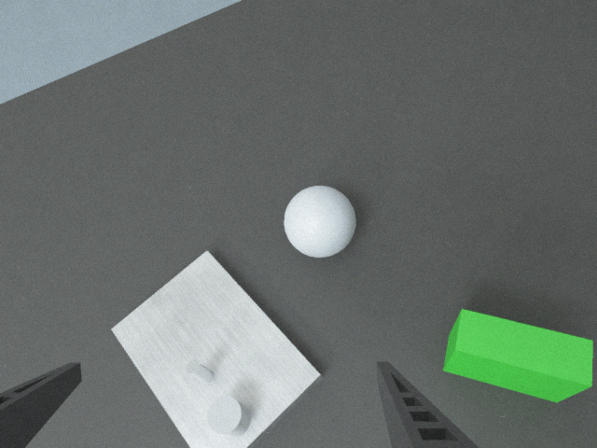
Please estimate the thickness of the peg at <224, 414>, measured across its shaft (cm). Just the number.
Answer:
2.6
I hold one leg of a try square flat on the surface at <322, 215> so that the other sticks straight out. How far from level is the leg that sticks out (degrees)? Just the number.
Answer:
67
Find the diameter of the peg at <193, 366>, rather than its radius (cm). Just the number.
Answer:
1.1
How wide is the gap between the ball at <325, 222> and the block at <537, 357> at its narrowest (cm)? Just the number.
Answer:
11.3
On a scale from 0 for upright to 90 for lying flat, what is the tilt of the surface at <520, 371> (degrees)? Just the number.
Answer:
1
